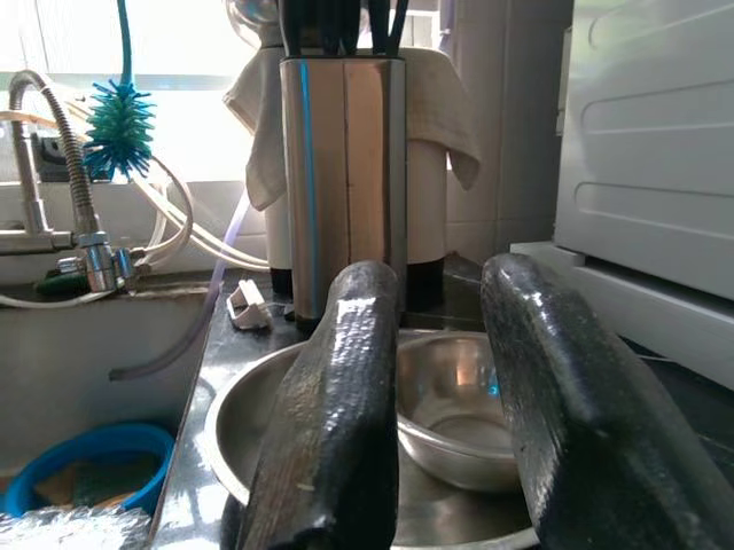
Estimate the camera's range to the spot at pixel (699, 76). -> Around 34.6cm.
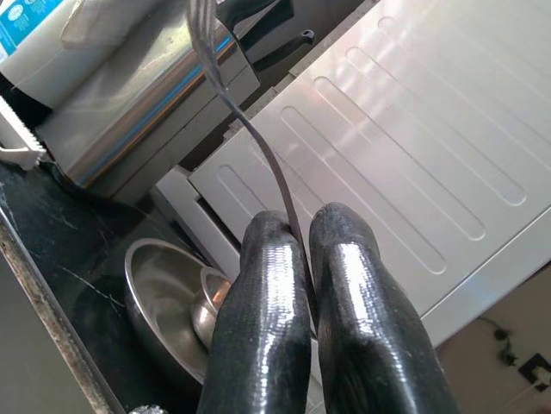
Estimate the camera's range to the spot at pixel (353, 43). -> Around 61.8cm.
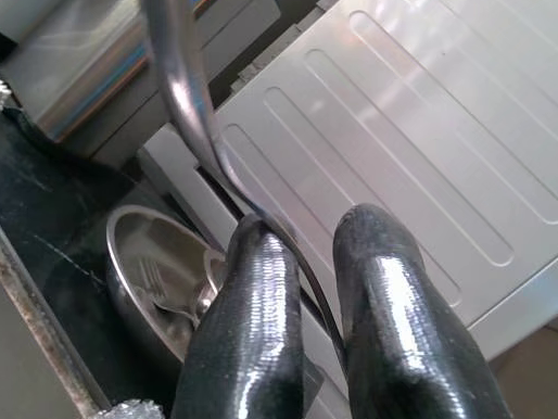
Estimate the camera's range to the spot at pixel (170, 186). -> Around 61.5cm.
